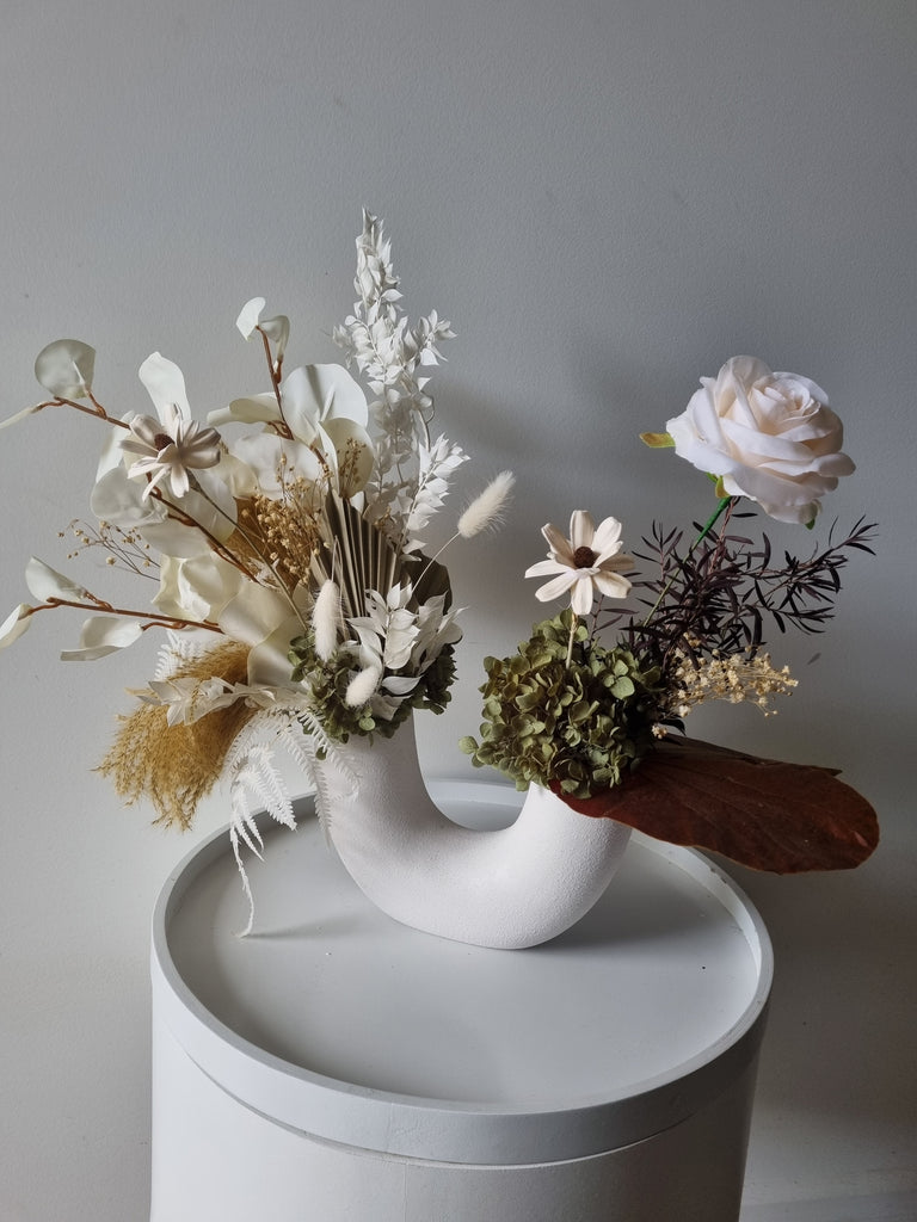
> Where along the depth axis is the dark brown foliage sprig, counting from the camera? Answer in a sentence.
It's 41.5 inches away.
> Note to self: check how much farther pixel (568,468) is from the camera than the large brown leaf at (743,807). Tell me briefly.
Looks like 7.3 inches.
> Is the dried hydrangea floret at (566,713) less than 20 inches away from where the picture was taken? True or false?
false
> Tell me how far into the scene pixel (808,128) sits, measured from the camera. Tell me briefly.
Approximately 46.6 inches.
> How much distance separates the camera from the floral arrangement at (689,643)? Tell me briefly.
Around 41.4 inches.
> Compute the norm of the vector from the large brown leaf at (743,807) to the dried hydrangea floret at (566,713). Tell me briefly.
4.9 inches or so.
> What's the as-the-crow-flies distance from pixel (93,697) to the floral arrangement at (689,643)? Tell me briefly.
roughly 17.6 inches
> distance from camera to the white u-shaped vase at (462,859)? Tell me briefly.
Approximately 44.5 inches.
